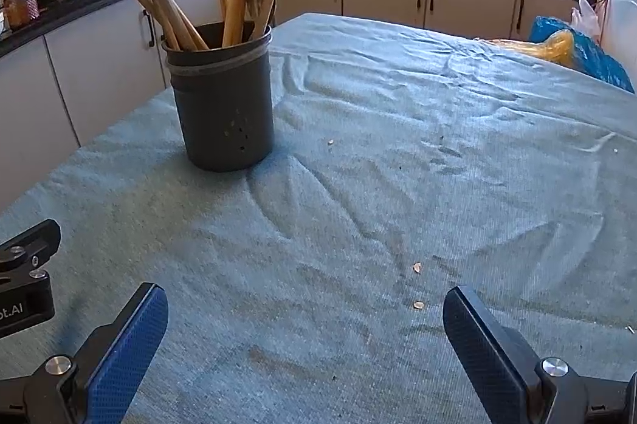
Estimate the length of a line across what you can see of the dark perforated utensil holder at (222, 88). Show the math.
Actual span: about 7.2 cm
Edge pixels: (175, 98), (270, 96)
Span in pixels = sqrt((270 - 175)^2 + (98 - 96)^2) = 95 px
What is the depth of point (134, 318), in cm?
9.1
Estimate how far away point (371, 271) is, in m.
0.21
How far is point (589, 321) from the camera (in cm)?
17.1
